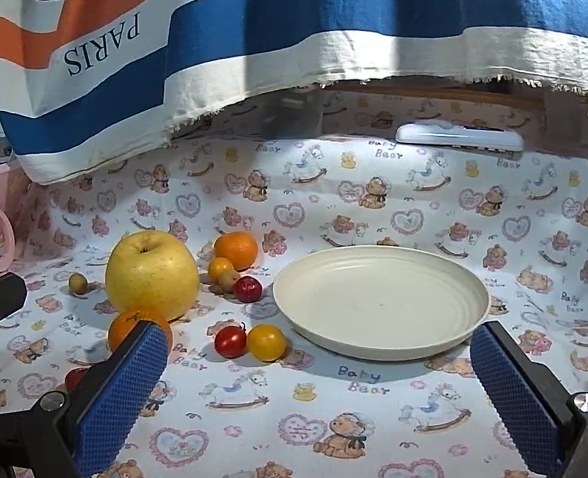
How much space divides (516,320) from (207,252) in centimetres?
36.2

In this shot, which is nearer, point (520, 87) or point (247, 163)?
point (247, 163)

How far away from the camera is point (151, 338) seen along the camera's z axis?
0.321 ft

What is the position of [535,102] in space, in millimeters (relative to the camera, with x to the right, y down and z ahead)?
(349, -195, 421)

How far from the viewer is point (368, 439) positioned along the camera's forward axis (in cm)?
19.0

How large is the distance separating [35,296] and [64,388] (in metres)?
0.184

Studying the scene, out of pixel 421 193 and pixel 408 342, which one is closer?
pixel 408 342

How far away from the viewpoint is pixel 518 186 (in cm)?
34.0

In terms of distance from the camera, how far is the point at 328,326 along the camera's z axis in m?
0.302

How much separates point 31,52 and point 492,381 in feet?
2.052

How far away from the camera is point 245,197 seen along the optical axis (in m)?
0.423

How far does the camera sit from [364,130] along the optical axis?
455 millimetres

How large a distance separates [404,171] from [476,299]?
150mm

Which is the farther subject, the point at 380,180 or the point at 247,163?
the point at 247,163

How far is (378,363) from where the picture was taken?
25.9cm

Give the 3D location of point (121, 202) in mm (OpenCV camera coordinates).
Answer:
(-239, -48, 465)

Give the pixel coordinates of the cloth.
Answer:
(319, 412)

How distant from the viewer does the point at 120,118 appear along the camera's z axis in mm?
378
